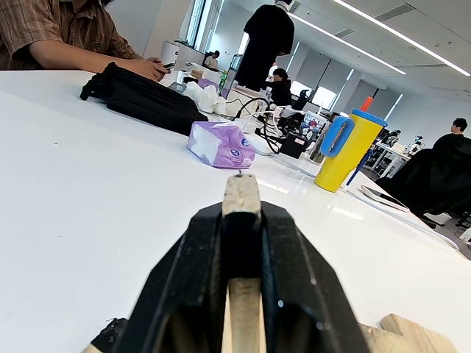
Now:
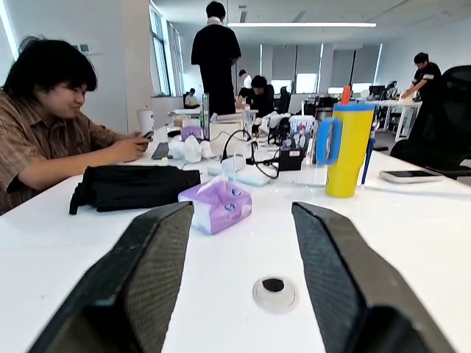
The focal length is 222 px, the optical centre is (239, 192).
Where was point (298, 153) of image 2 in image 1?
[302, 142]
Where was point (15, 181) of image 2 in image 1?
[24, 49]
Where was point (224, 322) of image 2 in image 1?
hidden
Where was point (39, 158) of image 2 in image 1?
[57, 38]
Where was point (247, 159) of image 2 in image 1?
[257, 129]
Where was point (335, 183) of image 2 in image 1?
[325, 175]
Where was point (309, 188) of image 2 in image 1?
[301, 173]
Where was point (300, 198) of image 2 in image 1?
[291, 176]
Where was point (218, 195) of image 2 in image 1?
[229, 138]
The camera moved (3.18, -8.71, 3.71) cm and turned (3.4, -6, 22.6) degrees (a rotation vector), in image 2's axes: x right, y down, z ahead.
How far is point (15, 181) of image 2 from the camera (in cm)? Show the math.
In image 1: (24, 49)
Lens distortion: too large to triangulate
Depth ≈ 70.6 cm
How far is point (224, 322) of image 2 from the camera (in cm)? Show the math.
In image 1: hidden, so can't triangulate
Depth ≈ 24.7 cm
